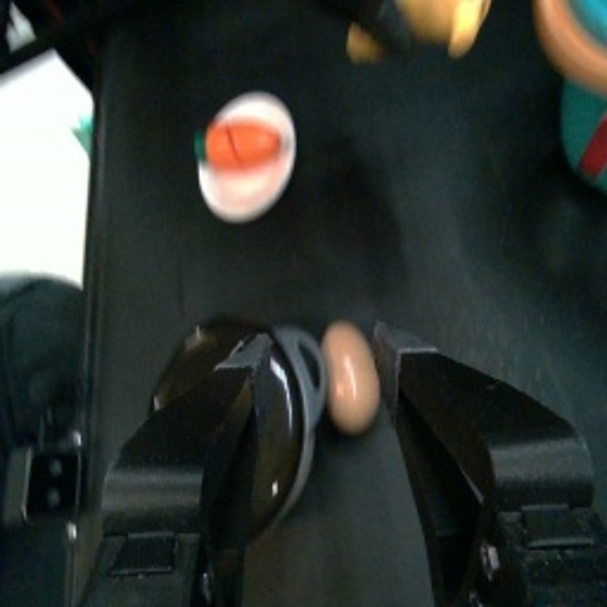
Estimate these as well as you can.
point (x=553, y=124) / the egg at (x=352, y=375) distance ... 25.3 cm.
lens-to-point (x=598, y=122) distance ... 24.2 cm.
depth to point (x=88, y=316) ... 37.8 cm.
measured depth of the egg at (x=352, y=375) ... 26.9 cm.
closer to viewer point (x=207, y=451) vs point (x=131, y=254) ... Point (x=207, y=451).
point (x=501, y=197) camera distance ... 32.2 cm.
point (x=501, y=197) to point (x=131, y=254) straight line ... 36.6 cm.
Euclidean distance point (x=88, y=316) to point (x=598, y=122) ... 44.6 cm.
